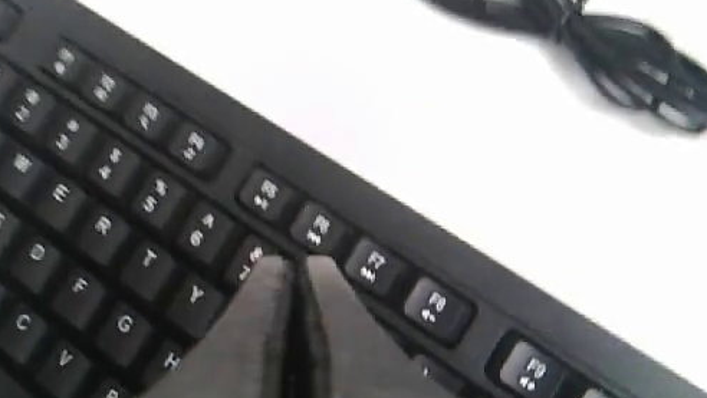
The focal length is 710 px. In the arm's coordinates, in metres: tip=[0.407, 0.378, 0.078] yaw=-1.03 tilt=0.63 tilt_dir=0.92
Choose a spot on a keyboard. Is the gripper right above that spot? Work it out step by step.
Keyboard: pixel (63, 204)
Where the gripper would land: (369, 329)
Offset right in the picture: about -0.094 m
Offset up in the picture: about 0.037 m
Picture right, in the arm's axes = (cos(yaw), sin(yaw)) = (cos(-1.03), sin(-1.03)) = (0.515, -0.857)
Picture up, in the arm's axes = (-sin(yaw), cos(yaw)) = (0.857, 0.515)
Move = offset right * picture right + offset up * picture up = -0.094 * (0.515, -0.857) + 0.037 * (0.857, 0.515) = (-0.017, 0.100) m
Goal = tip + move = (0.407, 0.378) + (-0.017, 0.100) = (0.390, 0.478) m
Length of the move = sqrt((-0.017)^2 + 0.100^2) = 0.101 m
Lined up (within 0.02 m)? 0.101 >= 0.02, so no
